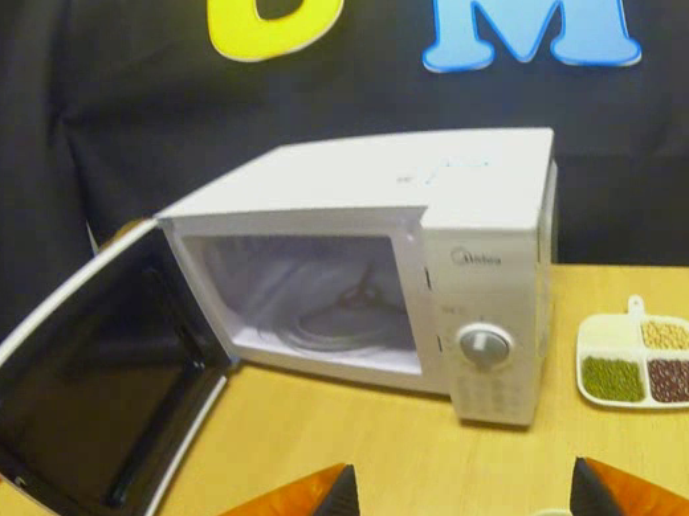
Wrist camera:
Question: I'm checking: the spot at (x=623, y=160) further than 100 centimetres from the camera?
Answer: No

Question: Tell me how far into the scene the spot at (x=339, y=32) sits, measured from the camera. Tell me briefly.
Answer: Maybe 57.6 centimetres.

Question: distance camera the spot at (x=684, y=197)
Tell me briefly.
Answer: Estimated at 48.1 centimetres.

